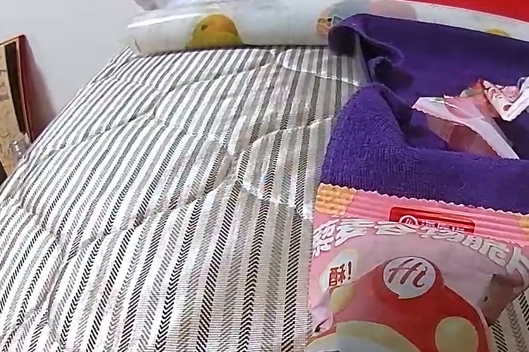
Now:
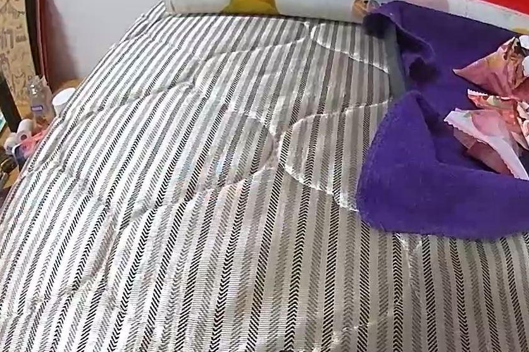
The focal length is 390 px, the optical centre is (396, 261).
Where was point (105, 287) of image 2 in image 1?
[47, 321]
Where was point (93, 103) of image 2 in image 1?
[56, 142]
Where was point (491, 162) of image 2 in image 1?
[474, 150]
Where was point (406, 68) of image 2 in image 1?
[371, 70]
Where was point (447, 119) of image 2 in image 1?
[416, 105]
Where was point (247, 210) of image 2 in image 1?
[197, 230]
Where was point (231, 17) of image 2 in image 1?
[196, 52]
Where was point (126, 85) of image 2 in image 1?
[88, 123]
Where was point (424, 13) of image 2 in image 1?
[390, 23]
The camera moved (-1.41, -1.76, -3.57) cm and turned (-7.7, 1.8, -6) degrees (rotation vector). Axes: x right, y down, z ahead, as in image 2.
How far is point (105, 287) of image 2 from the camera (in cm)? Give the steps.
In image 1: (47, 321)
Lens distortion: too large to triangulate
Depth ≈ 14.4 cm
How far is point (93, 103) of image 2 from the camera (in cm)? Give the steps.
In image 1: (56, 142)
Lens distortion: too large to triangulate
Depth ≈ 19.4 cm
